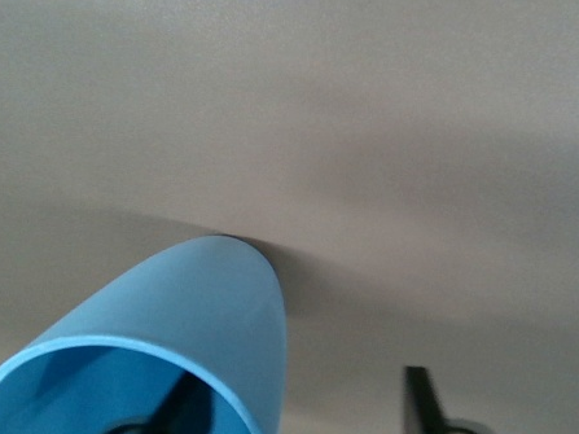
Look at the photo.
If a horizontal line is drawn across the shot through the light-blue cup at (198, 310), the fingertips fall below it.
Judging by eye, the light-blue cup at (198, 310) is 13.9 cm from the camera.
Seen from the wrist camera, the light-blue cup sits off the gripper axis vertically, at 3.4 cm up.
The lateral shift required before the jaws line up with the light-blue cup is 3.0 cm left.
